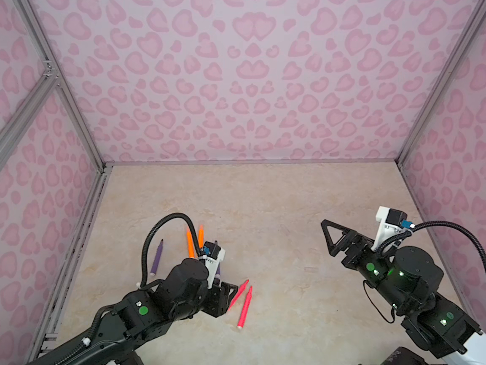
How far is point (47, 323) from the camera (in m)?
0.90
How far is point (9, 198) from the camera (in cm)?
79.7
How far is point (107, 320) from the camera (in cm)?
51.4
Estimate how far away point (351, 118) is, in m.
1.12
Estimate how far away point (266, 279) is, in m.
0.93
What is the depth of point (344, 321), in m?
0.85
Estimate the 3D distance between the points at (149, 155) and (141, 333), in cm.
83.6
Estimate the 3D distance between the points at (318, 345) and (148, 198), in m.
0.72
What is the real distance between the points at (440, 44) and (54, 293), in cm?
136.2
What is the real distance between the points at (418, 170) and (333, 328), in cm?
69.1
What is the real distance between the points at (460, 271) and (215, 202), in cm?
80.5
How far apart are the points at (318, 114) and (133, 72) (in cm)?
63.0
